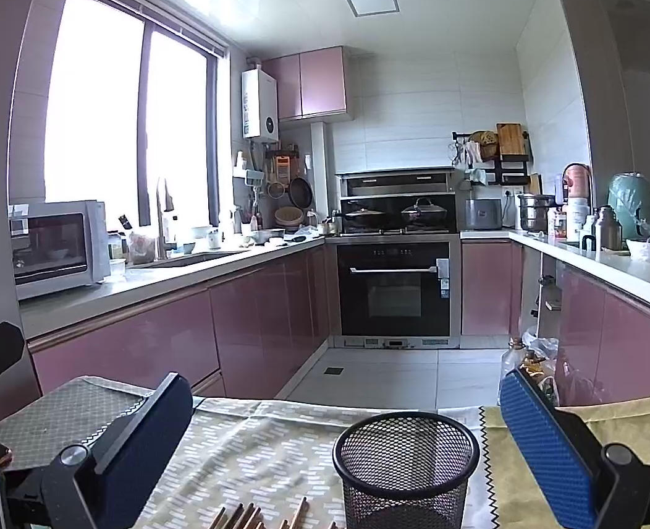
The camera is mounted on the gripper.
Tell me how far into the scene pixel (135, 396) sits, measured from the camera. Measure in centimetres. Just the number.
47.8
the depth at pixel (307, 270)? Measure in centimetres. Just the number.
241.0
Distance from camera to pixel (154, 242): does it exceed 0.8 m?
yes
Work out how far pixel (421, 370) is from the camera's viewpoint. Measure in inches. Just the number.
86.4
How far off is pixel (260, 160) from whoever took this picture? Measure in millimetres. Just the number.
2818
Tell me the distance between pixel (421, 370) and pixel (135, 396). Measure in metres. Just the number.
1.975
